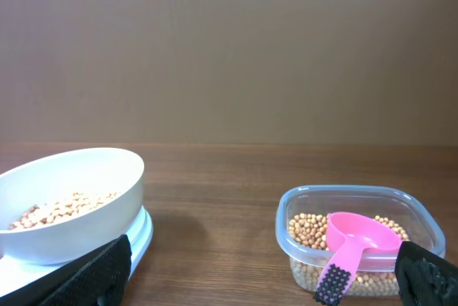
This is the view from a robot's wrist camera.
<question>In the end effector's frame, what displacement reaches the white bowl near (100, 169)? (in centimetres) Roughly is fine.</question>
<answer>The gripper should go 23 cm to the left, 11 cm down and 26 cm forward.</answer>
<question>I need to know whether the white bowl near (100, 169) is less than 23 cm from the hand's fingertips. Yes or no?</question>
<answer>No.</answer>
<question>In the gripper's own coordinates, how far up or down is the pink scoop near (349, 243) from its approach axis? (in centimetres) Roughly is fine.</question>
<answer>The TCP, moving up or down in gripper coordinates to center on the pink scoop near (349, 243), needs to go 11 cm down.</answer>
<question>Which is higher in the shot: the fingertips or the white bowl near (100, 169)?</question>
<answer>The white bowl near (100, 169) is higher in the shot.</answer>
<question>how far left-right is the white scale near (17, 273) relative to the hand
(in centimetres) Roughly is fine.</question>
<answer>It's 26 cm to the left.</answer>
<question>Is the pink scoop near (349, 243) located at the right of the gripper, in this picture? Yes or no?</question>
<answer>Yes.</answer>
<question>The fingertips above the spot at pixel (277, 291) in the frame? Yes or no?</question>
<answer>Yes.</answer>
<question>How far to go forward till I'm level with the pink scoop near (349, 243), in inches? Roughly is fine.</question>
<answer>5 in ahead.</answer>
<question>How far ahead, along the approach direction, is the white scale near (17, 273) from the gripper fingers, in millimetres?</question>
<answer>Around 131 mm forward.</answer>
